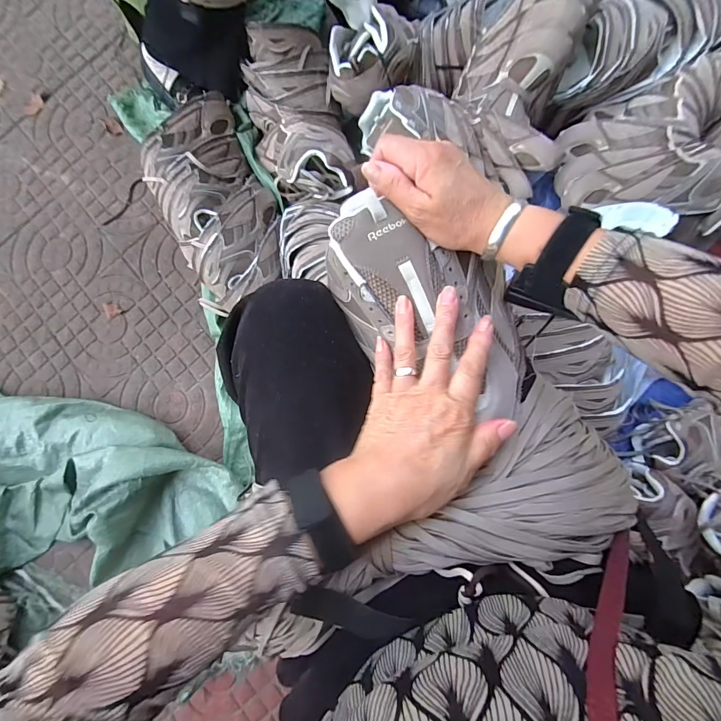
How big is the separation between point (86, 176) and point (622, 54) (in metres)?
1.19

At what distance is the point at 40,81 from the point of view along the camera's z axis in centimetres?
96.7

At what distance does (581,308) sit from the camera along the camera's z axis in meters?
0.26

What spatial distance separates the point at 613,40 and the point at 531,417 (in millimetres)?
775

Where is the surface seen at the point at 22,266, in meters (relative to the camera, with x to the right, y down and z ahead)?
(-0.859, -0.238, 0.954)

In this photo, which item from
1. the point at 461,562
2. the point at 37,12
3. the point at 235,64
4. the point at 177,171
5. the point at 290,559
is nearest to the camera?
the point at 290,559

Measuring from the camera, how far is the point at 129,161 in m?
0.94

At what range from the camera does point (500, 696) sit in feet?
0.55

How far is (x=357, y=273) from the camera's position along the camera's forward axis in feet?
1.02

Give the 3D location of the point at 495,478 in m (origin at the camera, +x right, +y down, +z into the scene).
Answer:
(0.107, 0.094, 0.298)

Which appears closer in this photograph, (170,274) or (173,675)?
(173,675)

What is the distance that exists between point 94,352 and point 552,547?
1.03 meters

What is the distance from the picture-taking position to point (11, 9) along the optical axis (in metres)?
0.98

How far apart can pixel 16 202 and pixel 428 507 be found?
1270 millimetres

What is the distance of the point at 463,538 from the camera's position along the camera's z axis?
27.7cm

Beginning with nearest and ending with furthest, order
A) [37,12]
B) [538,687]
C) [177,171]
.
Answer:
[538,687] → [177,171] → [37,12]

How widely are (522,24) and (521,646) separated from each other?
852 mm

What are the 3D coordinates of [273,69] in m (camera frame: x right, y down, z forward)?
(-0.171, -0.575, 0.741)

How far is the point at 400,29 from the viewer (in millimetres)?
701

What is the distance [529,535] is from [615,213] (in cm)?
71.5

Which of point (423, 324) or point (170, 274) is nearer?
point (423, 324)

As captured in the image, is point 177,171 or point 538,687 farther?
point 177,171

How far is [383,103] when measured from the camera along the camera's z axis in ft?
2.37
